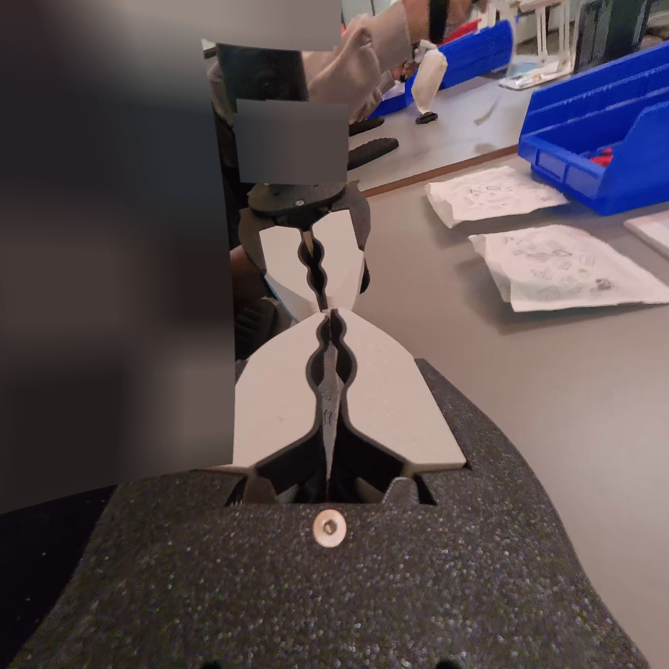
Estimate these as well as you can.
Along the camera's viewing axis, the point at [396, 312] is 31.8 cm out.
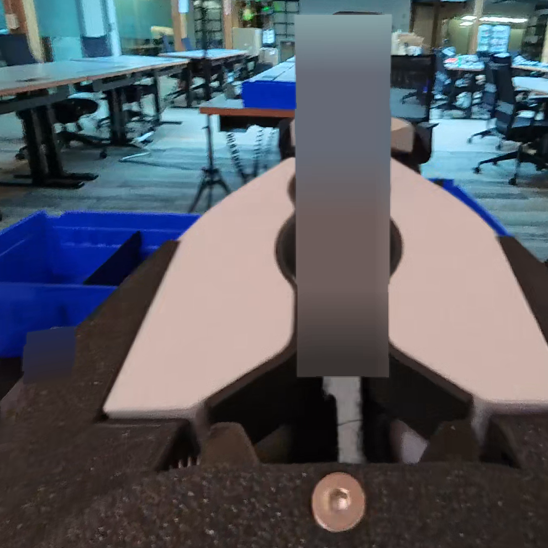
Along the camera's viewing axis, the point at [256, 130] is 449.4 cm out.
